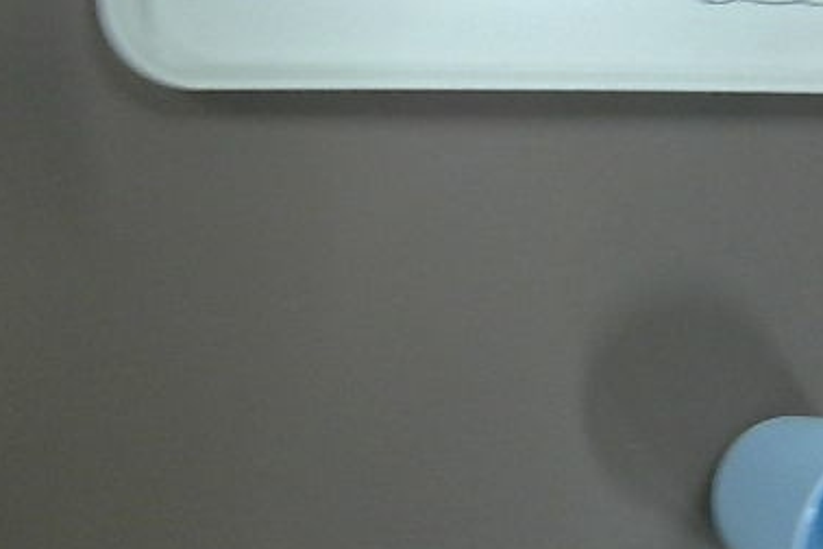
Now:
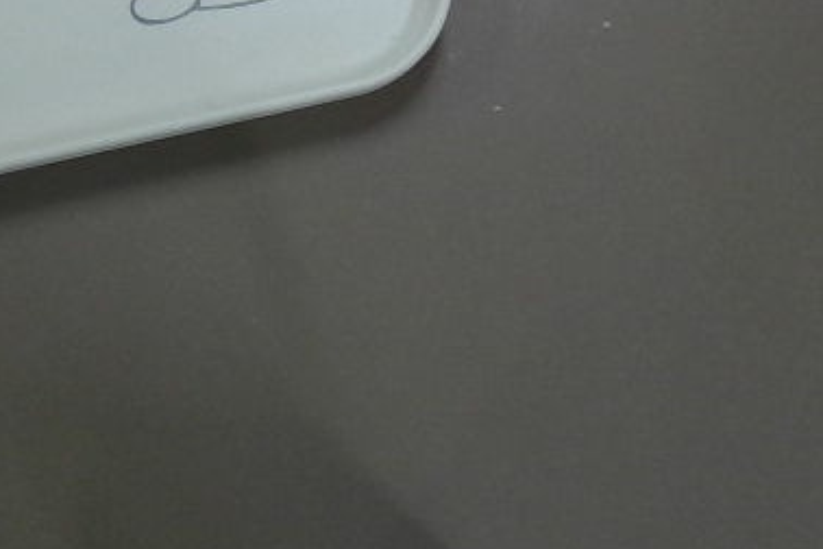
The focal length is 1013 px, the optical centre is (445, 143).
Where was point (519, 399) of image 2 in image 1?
out of view
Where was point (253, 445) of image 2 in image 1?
[724, 313]
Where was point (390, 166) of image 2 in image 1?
out of view
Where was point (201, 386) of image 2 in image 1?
[699, 266]
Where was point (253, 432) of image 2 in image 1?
[726, 305]
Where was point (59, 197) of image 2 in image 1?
[629, 113]
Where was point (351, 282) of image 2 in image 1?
[806, 221]
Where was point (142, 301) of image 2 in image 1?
[671, 200]
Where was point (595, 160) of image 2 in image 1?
out of view
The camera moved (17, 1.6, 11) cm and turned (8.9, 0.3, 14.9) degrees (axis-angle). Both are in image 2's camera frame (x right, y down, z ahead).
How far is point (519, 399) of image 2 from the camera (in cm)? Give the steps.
Match in image 1: out of view, so can't triangulate
Estimated depth ≈ 26.3 cm
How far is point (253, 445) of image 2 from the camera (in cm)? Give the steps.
Match in image 1: (724, 313)
Lens distortion: small
Without the rotation = (724, 313) rotated by (-8.9, -0.3, -14.9) degrees = (784, 397)
Disparity in x = 784 - 253 = 531 px
Pixels from centre = 784 - 445 = 339 px
Depth = (focal length · move right - pixels from centre · move ahead) / disparity = (1013 · 17 - 339 · 11) / 531 = (17221 - 3729) / 531 = 13492 / 531 = 25.4 cm
